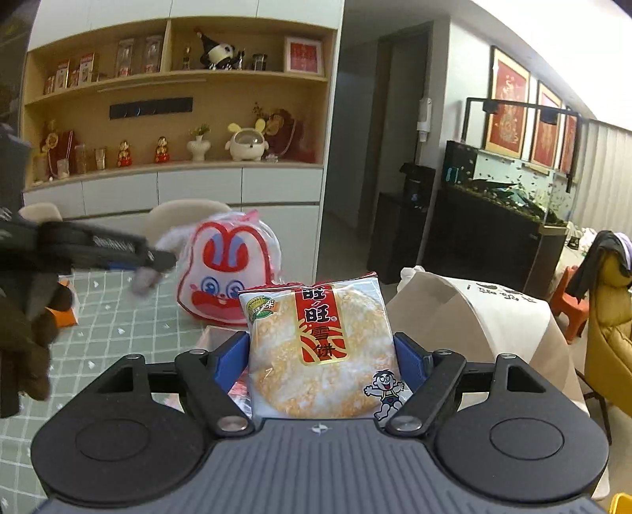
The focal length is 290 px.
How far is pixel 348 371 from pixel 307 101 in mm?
1702

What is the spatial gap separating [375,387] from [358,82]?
3401 millimetres

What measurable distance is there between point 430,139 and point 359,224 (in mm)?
1377

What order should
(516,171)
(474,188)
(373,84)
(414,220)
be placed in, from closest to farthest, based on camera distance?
(516,171) < (474,188) < (414,220) < (373,84)

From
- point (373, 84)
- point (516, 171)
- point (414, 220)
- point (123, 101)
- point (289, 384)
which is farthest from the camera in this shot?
point (373, 84)

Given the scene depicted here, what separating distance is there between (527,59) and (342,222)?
2.871 meters

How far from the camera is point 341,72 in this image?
2862 millimetres

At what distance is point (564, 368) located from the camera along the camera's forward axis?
1.259 ft

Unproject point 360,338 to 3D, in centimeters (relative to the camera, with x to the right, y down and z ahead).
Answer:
(1.6, 2.9, 11.7)

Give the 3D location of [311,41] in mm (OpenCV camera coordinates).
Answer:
(-44, -1210, 1247)

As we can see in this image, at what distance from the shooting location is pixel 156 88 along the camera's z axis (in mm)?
1204

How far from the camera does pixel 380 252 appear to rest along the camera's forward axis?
94.95 inches

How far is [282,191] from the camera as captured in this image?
1.451 m

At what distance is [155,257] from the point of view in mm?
194

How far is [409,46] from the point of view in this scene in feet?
7.344

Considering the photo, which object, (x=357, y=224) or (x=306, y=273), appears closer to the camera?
(x=306, y=273)

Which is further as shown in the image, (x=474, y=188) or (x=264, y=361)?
(x=474, y=188)

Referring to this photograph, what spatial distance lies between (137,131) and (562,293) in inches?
122.45

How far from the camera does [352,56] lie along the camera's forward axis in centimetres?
273.2

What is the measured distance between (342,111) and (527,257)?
250.4 cm

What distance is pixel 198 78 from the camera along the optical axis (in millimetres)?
1175

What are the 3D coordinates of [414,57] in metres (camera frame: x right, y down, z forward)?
(0.924, -2.052, 2.256)

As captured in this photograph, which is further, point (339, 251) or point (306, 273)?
point (339, 251)
